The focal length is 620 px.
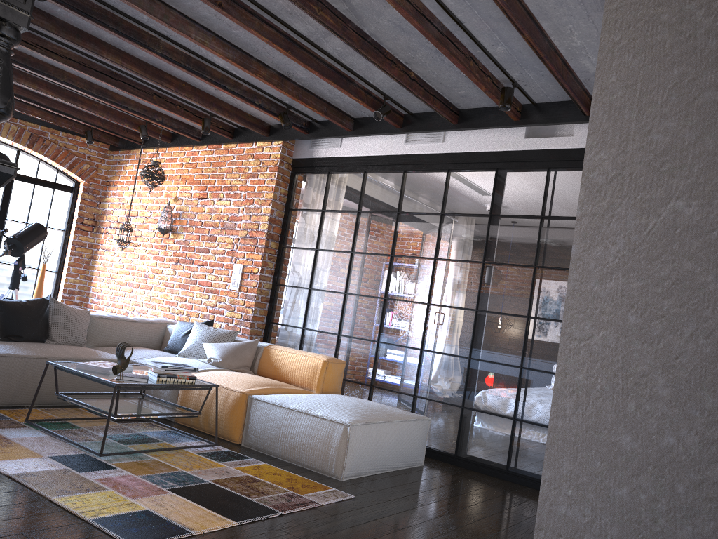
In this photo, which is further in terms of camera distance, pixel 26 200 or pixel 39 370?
pixel 26 200

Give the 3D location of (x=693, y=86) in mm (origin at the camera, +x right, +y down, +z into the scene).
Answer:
(324, -180, 601)

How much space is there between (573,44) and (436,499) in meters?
2.77

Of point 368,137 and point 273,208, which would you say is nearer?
point 368,137

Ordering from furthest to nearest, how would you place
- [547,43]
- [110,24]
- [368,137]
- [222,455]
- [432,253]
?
[368,137] > [432,253] > [110,24] > [222,455] > [547,43]

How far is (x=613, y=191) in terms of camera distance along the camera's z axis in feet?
2.06

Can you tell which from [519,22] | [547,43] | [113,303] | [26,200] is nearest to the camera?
[519,22]

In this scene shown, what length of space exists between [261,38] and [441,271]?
7.39 feet

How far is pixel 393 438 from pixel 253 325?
228 cm

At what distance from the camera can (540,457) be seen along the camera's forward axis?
4367 mm

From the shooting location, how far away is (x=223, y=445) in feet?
13.7

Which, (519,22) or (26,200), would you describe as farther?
(26,200)

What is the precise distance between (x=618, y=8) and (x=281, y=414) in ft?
12.1

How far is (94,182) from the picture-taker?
25.2 ft

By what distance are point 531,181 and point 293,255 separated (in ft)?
7.86

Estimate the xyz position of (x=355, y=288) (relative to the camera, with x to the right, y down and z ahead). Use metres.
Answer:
(-0.03, 0.13, 5.53)

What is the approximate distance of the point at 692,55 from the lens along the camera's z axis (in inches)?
23.8

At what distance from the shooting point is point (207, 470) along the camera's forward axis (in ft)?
11.4

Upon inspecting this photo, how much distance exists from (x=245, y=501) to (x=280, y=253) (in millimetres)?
3345

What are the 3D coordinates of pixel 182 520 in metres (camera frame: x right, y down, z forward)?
(-0.75, 1.05, 2.65)

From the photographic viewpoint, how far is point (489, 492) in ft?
13.3

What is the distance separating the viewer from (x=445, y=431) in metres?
4.81

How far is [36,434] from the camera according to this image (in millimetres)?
3649
